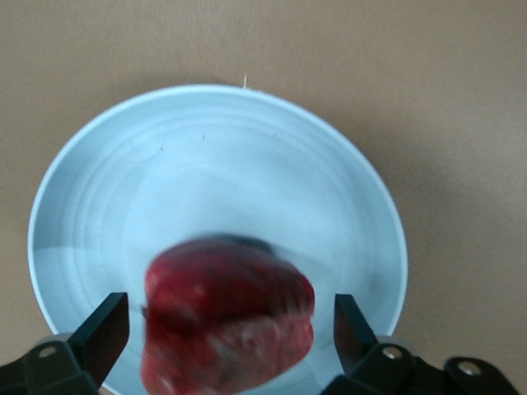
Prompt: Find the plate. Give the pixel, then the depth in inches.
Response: (x=214, y=169), 7.4 inches

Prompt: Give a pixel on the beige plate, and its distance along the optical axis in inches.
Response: No beige plate in view

